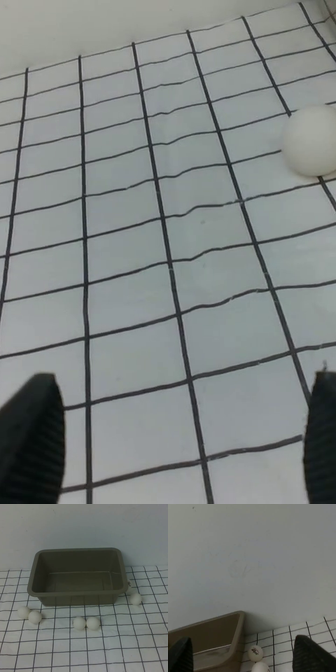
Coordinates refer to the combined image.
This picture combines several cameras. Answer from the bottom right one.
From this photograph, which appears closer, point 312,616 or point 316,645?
point 316,645

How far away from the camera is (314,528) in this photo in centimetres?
55.5

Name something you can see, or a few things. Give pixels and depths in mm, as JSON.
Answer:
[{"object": "box", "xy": [209, 635], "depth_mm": 679}]

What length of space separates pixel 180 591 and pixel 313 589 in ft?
1.213

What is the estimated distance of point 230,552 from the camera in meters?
0.595

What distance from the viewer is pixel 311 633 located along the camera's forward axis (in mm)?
613

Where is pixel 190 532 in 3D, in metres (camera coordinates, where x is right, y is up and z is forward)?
(-0.154, 0.140, 0.581)

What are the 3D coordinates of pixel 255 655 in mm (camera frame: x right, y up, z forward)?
(9, -164, 559)

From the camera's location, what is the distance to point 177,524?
0.575 m

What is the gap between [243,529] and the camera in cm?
56.8

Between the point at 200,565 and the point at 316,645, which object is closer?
the point at 316,645

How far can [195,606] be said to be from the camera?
0.674 meters

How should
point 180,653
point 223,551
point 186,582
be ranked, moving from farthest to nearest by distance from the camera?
point 186,582 → point 223,551 → point 180,653

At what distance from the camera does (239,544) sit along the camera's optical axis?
1.919ft

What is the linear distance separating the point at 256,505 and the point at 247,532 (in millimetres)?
66

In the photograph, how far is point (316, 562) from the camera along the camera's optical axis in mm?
591

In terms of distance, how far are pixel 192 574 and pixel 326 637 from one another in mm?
384

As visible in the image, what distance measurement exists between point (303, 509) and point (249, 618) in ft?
1.064
